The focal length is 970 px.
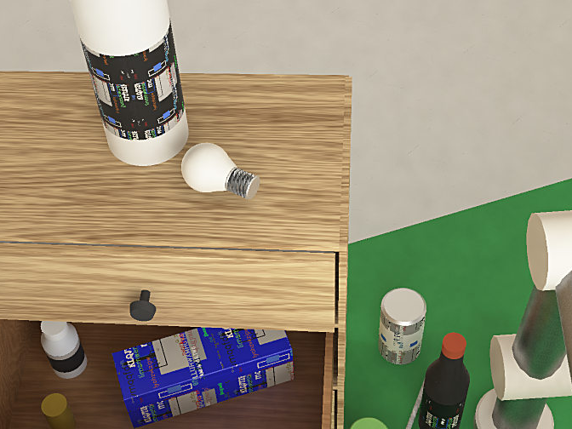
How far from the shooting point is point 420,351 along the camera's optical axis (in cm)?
152.0

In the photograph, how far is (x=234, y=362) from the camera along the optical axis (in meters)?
1.103

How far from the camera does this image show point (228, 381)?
1122 mm

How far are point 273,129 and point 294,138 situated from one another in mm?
26

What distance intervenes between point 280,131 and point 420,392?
594mm

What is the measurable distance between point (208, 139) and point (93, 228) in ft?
0.529

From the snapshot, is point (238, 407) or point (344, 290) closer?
point (344, 290)

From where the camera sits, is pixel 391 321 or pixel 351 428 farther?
pixel 391 321

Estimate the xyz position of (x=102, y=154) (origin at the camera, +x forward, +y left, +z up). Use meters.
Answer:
(1.030, 0.196, 0.064)

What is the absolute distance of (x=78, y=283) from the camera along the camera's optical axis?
1.002 metres

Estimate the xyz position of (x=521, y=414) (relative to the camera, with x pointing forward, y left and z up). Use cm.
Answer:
(133.1, -31.9, -27.2)

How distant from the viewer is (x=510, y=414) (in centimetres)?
134.3

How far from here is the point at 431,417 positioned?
54.27 inches

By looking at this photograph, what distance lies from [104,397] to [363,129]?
1925 mm

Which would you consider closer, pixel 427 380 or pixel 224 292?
pixel 224 292

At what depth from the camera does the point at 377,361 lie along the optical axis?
59.51 inches

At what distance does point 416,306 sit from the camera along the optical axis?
56.21 inches
